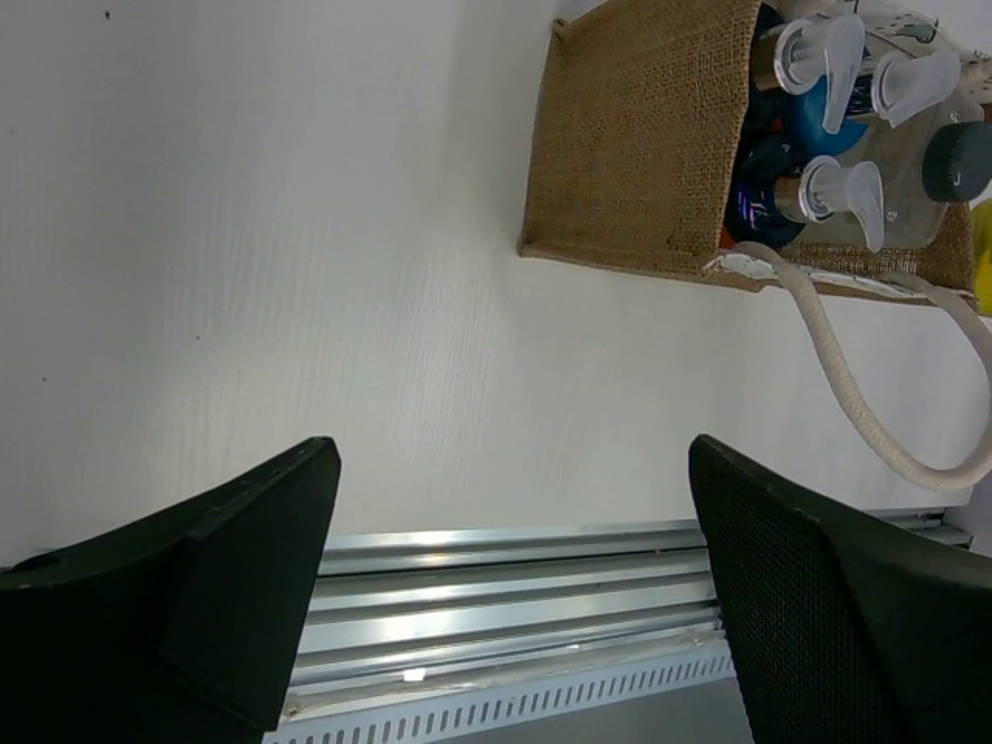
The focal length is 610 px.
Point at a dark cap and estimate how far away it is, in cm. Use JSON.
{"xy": [958, 151], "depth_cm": 27.1}
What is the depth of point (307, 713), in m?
0.391
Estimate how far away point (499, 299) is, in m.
0.384
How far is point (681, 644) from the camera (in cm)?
54.0
